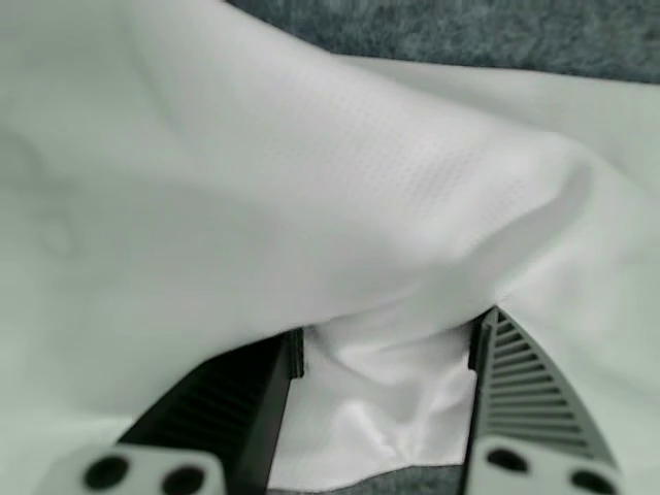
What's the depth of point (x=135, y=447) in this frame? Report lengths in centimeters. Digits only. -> 9.0
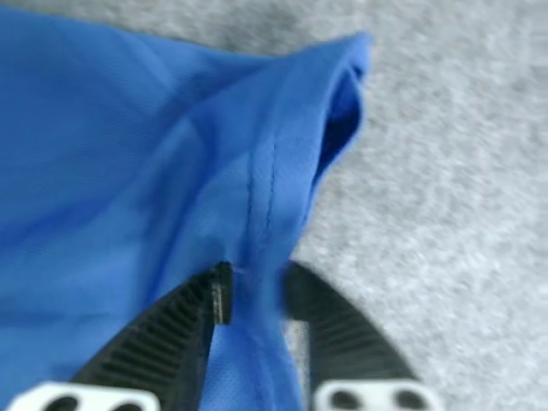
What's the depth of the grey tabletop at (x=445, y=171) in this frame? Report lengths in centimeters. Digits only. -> 15.7
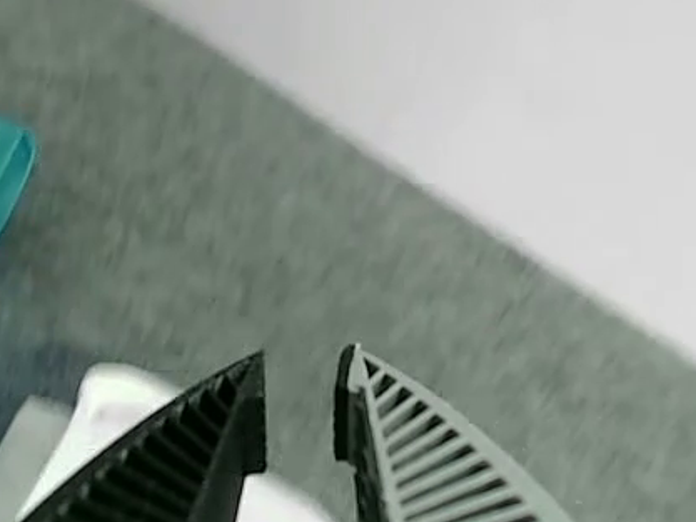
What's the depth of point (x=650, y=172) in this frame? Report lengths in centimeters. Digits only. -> 35.2
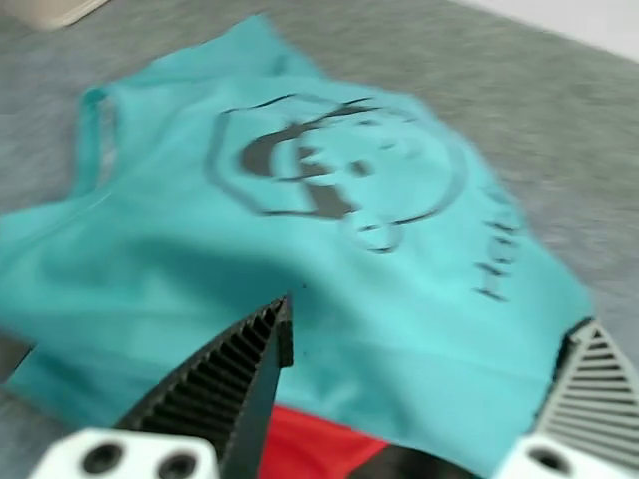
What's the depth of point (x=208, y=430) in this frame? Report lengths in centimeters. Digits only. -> 8.3
